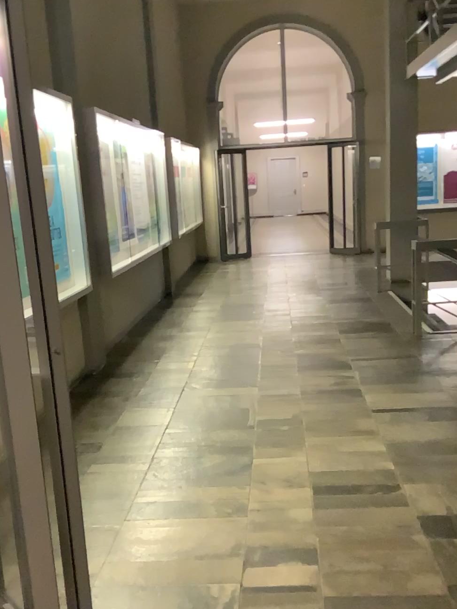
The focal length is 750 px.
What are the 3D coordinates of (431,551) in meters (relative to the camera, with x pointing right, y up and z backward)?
(0.81, -0.99, -2.93)

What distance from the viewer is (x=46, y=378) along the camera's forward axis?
6.37 feet

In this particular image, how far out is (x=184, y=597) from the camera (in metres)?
2.72

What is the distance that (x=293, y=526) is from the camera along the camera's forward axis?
3.24 m

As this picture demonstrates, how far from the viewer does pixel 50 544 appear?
6.32ft

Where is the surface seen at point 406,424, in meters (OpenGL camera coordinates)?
(1.08, -0.73, -4.50)

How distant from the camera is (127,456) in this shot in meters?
4.24

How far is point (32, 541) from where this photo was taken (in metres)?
1.89

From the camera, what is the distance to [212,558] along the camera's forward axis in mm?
3003

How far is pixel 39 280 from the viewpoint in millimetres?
1901

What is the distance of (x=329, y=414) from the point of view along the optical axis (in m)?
4.76
